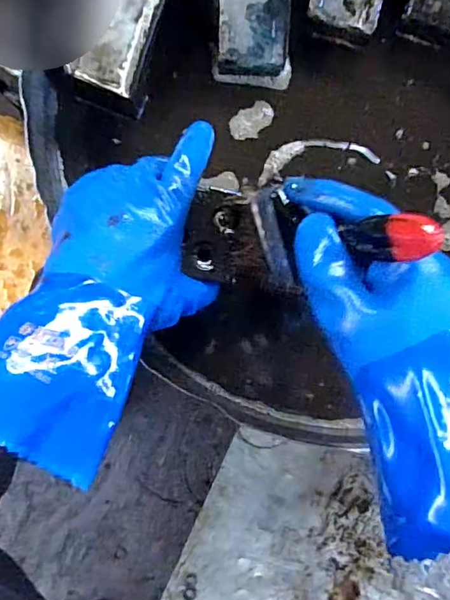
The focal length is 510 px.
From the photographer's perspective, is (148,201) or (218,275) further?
(218,275)

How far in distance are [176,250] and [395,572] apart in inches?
27.58

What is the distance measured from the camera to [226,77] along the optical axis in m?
0.476

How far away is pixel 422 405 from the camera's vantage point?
0.256 m

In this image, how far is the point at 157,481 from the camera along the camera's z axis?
80.4 centimetres

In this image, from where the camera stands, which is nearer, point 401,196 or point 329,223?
point 329,223

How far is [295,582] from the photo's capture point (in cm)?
79.2

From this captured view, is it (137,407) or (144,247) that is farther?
(137,407)

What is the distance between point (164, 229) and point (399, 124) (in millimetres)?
263

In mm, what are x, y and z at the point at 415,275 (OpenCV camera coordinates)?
(104, -13, 268)

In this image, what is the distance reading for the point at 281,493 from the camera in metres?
0.797

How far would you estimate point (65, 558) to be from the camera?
80.5cm

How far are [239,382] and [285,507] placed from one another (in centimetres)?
42.1

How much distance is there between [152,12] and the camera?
16.60 inches

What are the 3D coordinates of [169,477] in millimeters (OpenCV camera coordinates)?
(-85, 281, 801)

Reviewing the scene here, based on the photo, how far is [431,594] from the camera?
775 mm

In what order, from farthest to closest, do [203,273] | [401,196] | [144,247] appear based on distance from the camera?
[401,196]
[203,273]
[144,247]

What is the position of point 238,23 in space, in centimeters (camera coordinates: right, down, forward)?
(1.2, -23.4, 43.5)

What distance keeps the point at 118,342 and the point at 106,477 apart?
0.559 metres

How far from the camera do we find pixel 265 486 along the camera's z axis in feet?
2.610

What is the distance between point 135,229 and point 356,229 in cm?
15.0

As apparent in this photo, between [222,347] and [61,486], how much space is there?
48.2cm

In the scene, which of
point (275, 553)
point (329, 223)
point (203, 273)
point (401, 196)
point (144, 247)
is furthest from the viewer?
point (275, 553)
